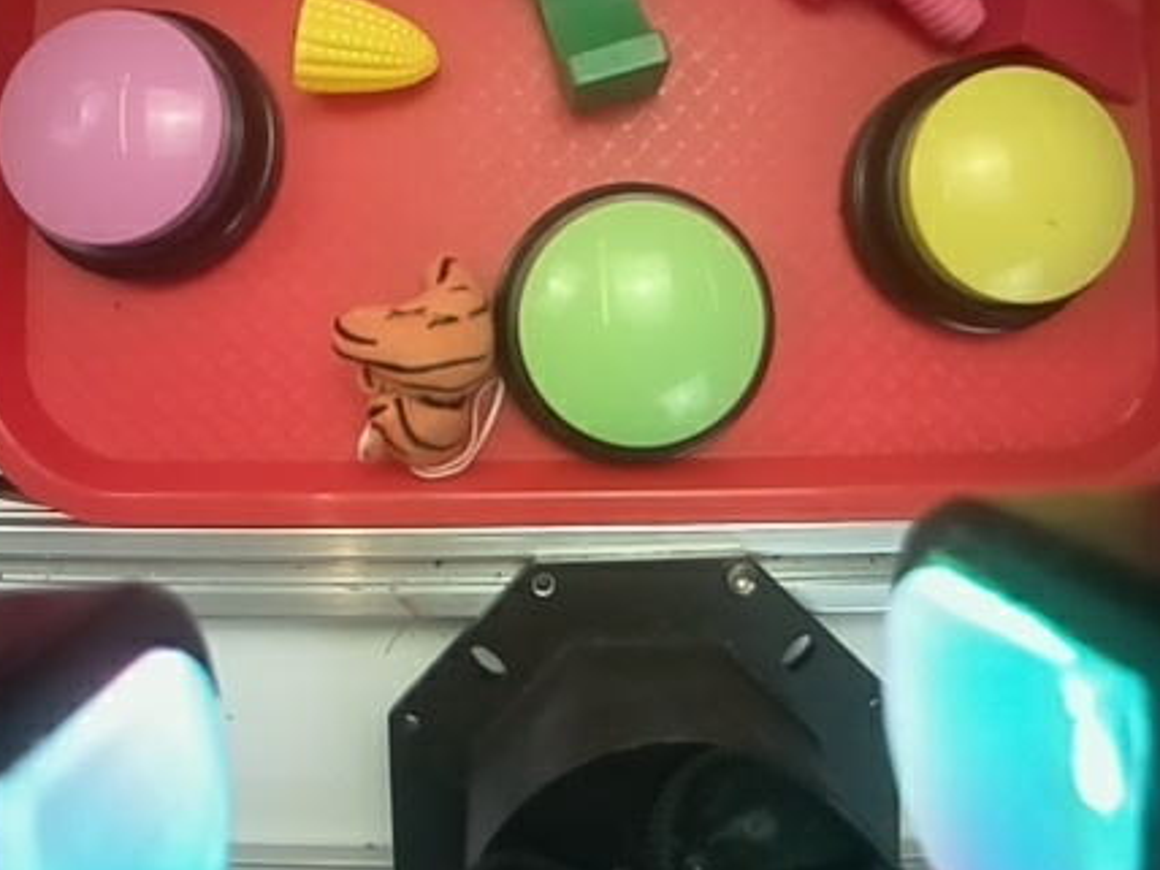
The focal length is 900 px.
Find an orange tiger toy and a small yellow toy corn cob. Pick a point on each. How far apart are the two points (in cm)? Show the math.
Orange tiger toy: pixel (424, 364), depth ≈ 24.5 cm
Small yellow toy corn cob: pixel (361, 42), depth ≈ 26.5 cm
Offset across the image ≈ 9.8 cm
Depth offset = 26.5 - 24.5 = 2.0 cm
Distance = sqrt(offset across the image^2 + depth offset^2) = sqrt(9.8^2 + 2.0^2) = 10.0 cm
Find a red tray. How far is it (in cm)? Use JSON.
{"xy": [258, 432], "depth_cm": 28.5}
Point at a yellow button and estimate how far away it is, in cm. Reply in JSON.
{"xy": [1012, 185], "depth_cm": 26.1}
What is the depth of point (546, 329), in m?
0.26
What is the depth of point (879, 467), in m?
0.28
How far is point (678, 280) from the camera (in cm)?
25.8
